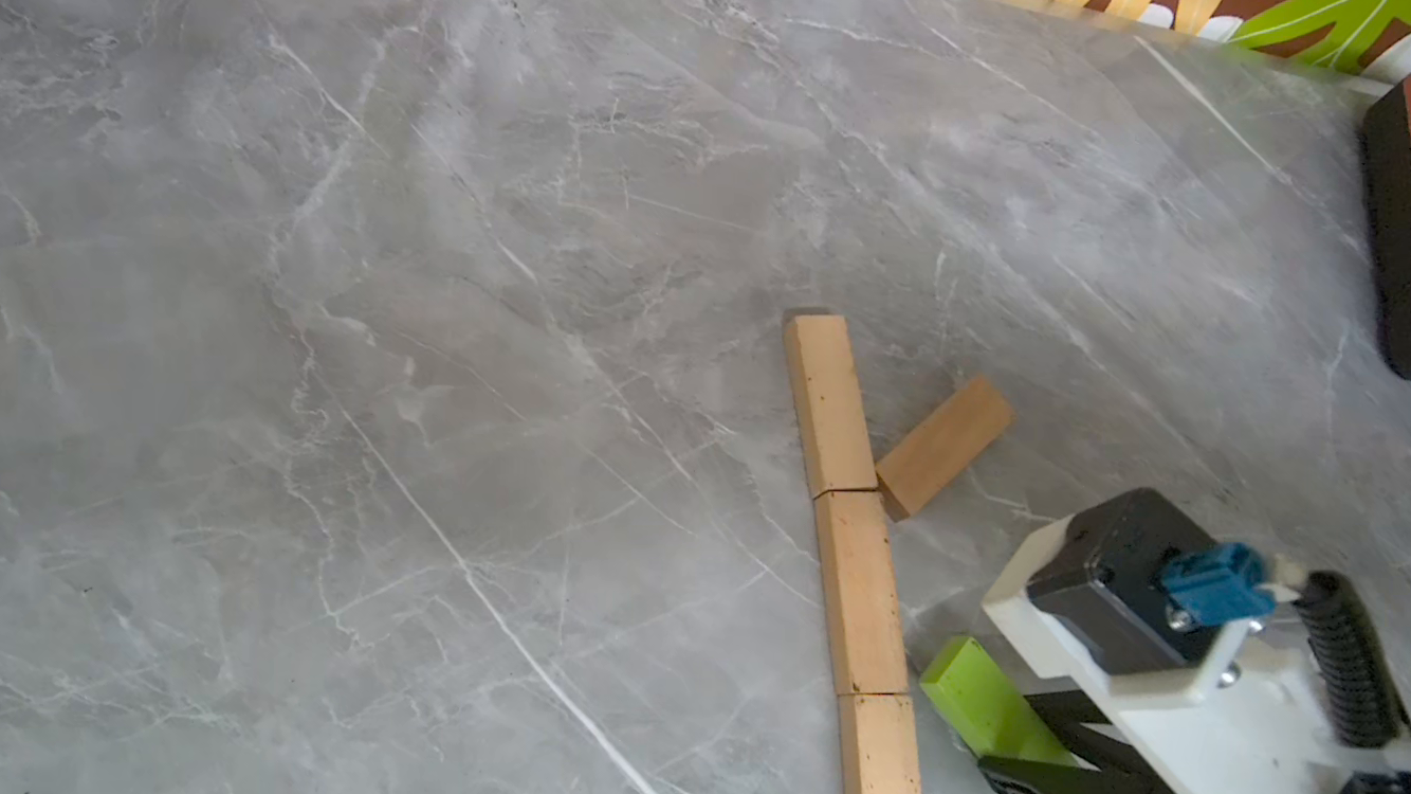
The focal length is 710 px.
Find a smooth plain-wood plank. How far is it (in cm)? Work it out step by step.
Position in the image: (818, 335)
Endpoints: (814, 315), (843, 489)
Span in pixels = sqrt((843 - 814)**2 + (489 - 315)**2) = 176 px
Physical span ~ 7.5 cm
Depth = focal length * physical span / span in pixels = 710 * 7.5 / 176 = 30.3 cm
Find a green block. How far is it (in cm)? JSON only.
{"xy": [981, 701], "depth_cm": 27.4}
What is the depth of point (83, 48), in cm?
30.4
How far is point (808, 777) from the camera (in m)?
0.273
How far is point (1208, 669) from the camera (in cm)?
16.6
